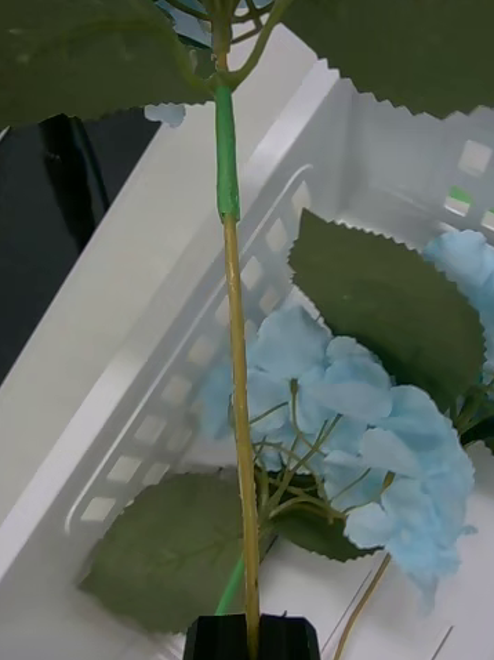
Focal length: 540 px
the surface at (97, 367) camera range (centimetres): 37.9
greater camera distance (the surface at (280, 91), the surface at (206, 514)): surface at (280, 91)
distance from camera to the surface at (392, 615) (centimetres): 29.1
